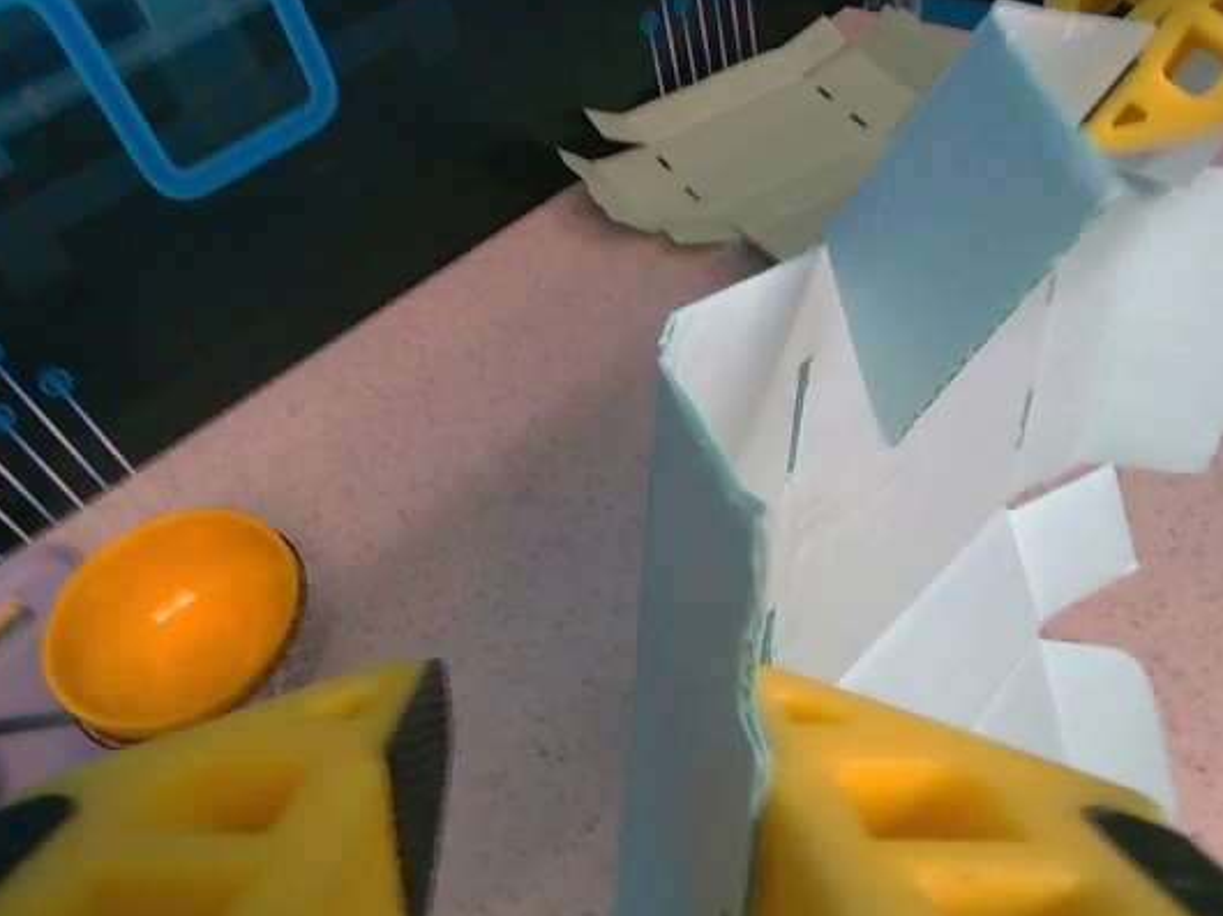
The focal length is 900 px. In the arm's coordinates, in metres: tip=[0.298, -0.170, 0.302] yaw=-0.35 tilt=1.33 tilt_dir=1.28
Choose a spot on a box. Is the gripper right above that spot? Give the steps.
Box: at (910, 381)
Where the gripper would land: below the image
Offset right in the image ≈ 0.048 m
Offset up in the image ≈ 0.053 m
Image right, in the arm's axes = (cos(yaw), sin(yaw)) = (cos(-0.35), sin(-0.35)) = (0.939, -0.343)
Image up, in the arm's axes = (-sin(yaw), cos(yaw)) = (0.343, 0.939)
Move = offset right × image right + offset up × image up = 0.048 × (0.939, -0.343) + 0.053 × (0.343, 0.939) = (0.063, 0.033) m
Target = tip + move = (0.298, -0.170) + (0.063, 0.033) = (0.361, -0.137) m
Length of the move = √(0.063² + 0.033²) = 0.071 m
Lined up (within 0.02 m)? 0.071 ≥ 0.02, so no
